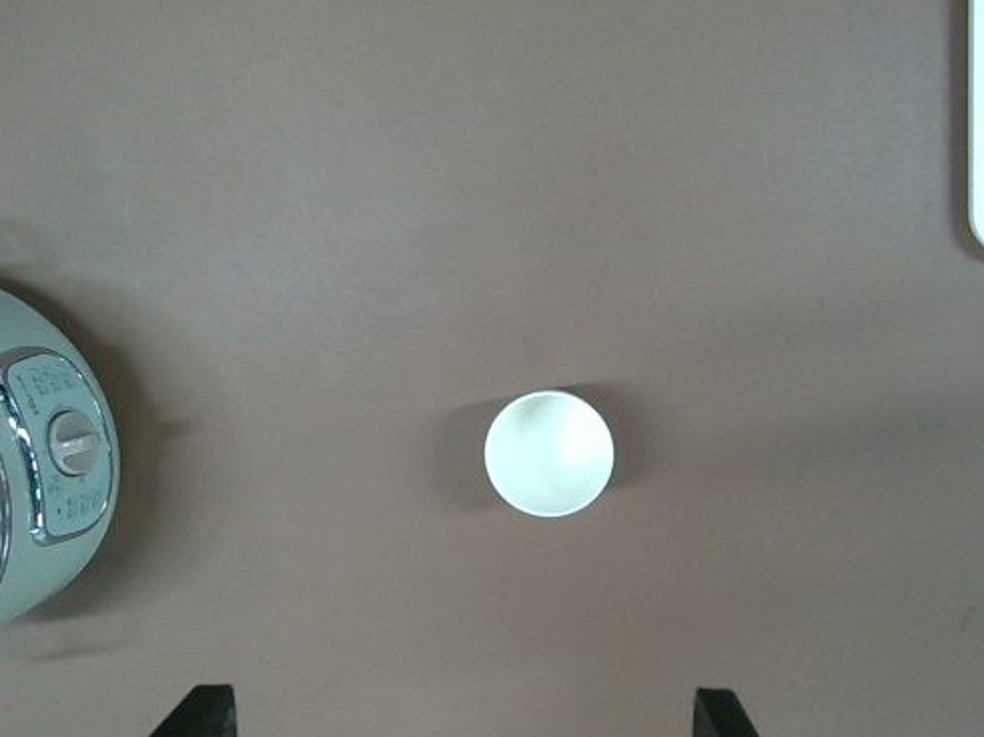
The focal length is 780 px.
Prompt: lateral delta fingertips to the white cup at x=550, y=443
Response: Right by 3.3 cm

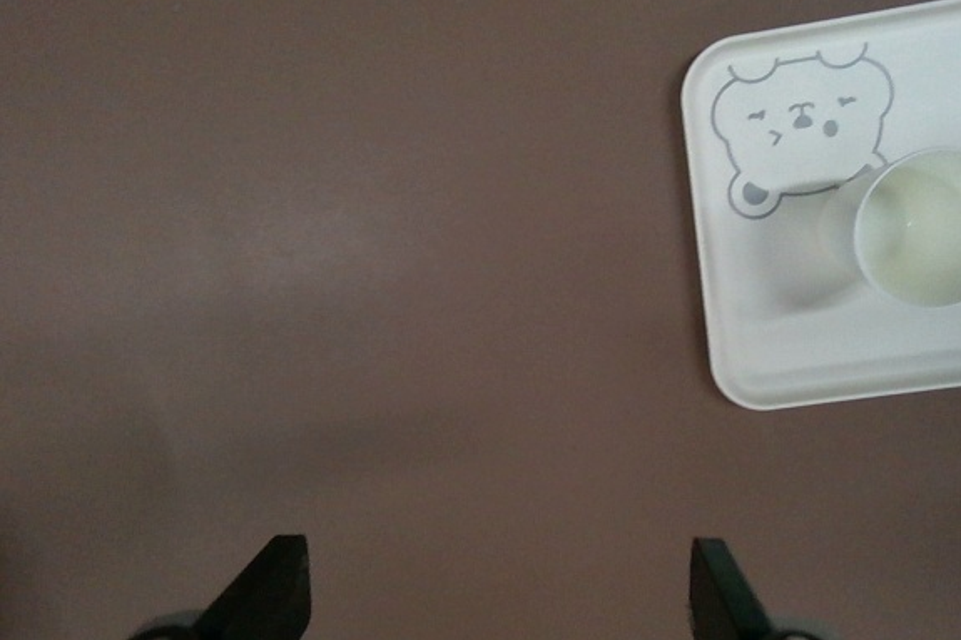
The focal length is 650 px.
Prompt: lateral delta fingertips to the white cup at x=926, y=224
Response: Right by 23.8 cm

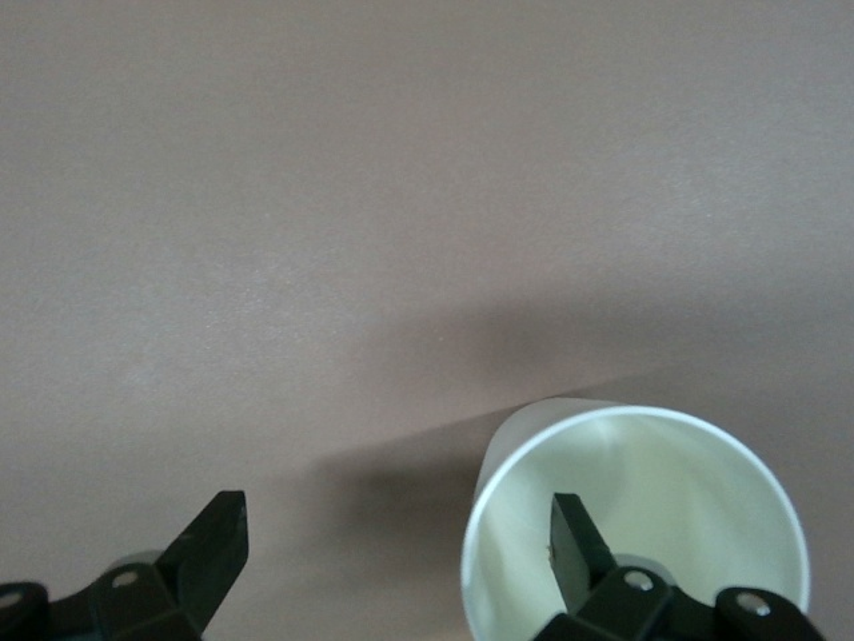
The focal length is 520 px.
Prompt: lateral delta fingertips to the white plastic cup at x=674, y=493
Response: Right by 9.5 cm

